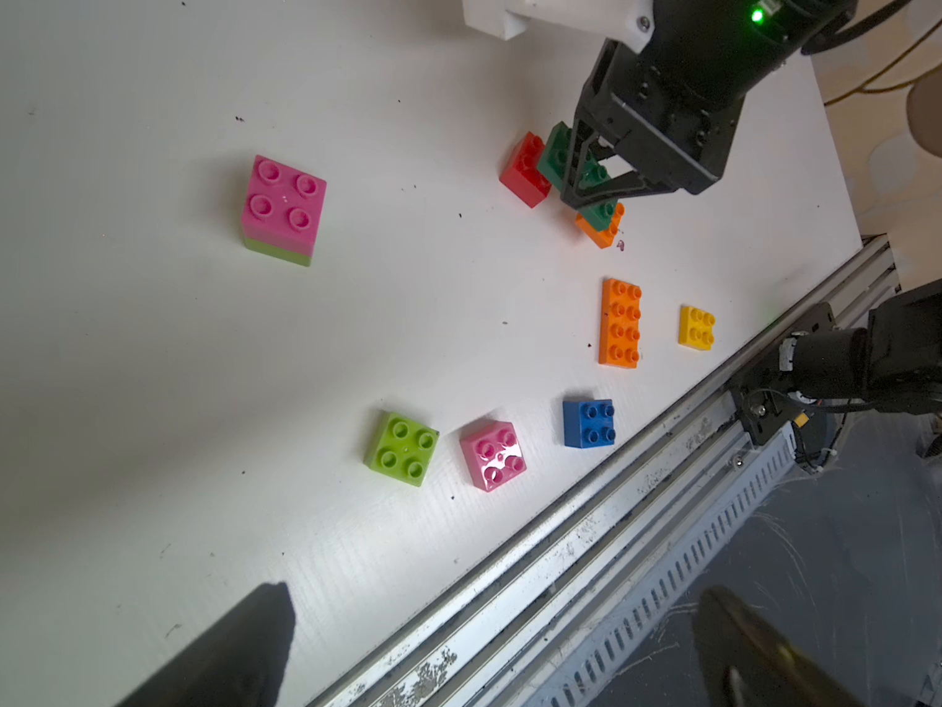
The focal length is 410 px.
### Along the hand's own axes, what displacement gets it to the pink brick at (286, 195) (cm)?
About 9.6 centimeters to the left, 6.9 centimeters up and 14.7 centimeters forward.

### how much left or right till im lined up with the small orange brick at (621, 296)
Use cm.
Maybe 10.3 centimeters to the right.

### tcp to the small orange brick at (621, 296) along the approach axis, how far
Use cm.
Around 25.3 centimeters to go.

